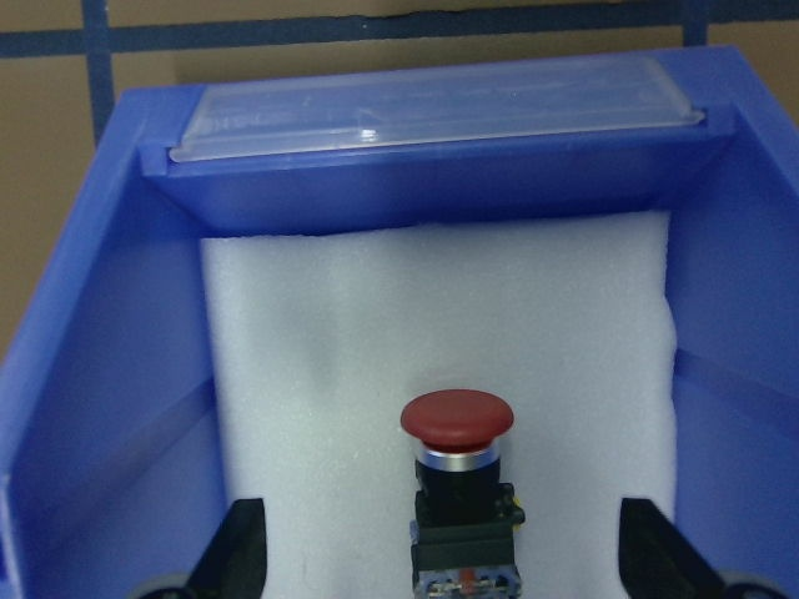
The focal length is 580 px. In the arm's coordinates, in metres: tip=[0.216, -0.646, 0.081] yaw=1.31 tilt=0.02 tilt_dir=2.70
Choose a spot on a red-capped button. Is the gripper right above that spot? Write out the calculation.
Red-capped button: pixel (457, 481)
Spot straight below the gripper: (441, 468)
Error right in the image ≈ 0.005 m
Error up in the image ≈ -0.005 m
Image right, in the arm's axes = (cos(yaw), sin(yaw)) = (cos(1.31), sin(1.31)) = (0.258, 0.966)
Image up, in the arm's axes = (-sin(yaw), cos(yaw)) = (-0.966, 0.258)
Move = error right × image right + error up × image up = 0.005 × (0.258, 0.966) + (-0.005) × (-0.966, 0.258) = (0.006, 0.004) m
Target = tip + move = (0.216, -0.646) + (0.006, 0.004) = (0.222, -0.642) m
Length of the move = √(0.006² + 0.004²) = 0.007 m
Lined up (within 0.02 m)? 0.007 < 0.02, so yes
